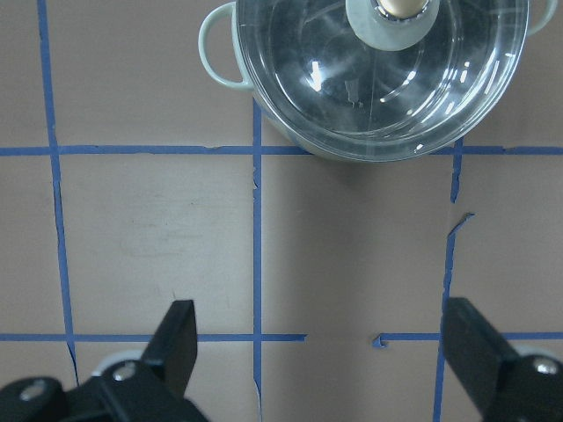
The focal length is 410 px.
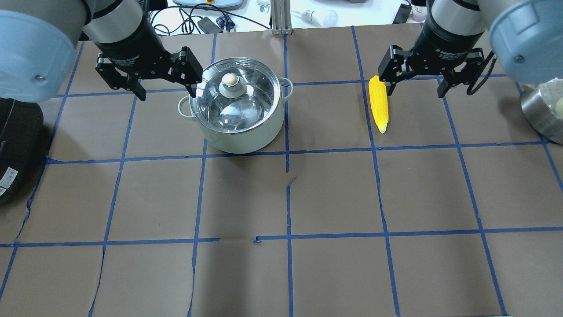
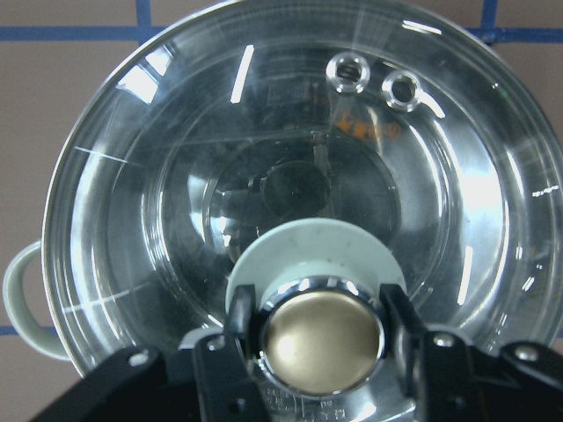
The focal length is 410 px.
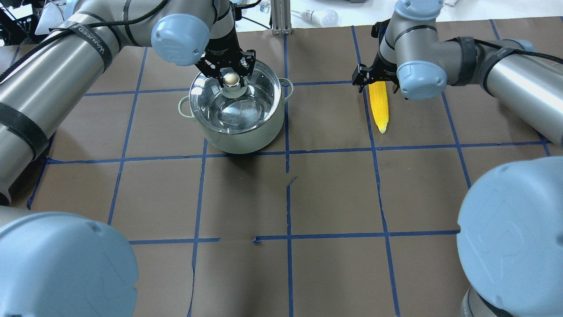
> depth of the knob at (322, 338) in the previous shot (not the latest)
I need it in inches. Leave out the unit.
5.3
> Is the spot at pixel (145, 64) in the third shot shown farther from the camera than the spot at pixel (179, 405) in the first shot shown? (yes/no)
yes
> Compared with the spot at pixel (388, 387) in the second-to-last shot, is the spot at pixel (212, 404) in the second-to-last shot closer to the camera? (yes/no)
yes
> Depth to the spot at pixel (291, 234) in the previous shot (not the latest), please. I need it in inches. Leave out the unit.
6.0
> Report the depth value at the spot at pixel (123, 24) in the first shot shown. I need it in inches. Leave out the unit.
18.2
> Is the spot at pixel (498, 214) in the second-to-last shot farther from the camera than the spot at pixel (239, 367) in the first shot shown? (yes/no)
no
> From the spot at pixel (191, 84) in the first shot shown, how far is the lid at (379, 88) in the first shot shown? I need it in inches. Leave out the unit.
8.3
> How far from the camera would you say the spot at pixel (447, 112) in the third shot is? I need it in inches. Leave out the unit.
7.5
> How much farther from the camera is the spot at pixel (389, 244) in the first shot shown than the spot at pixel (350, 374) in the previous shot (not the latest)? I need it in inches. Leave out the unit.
14.7
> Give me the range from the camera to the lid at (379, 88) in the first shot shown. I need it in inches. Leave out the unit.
17.1
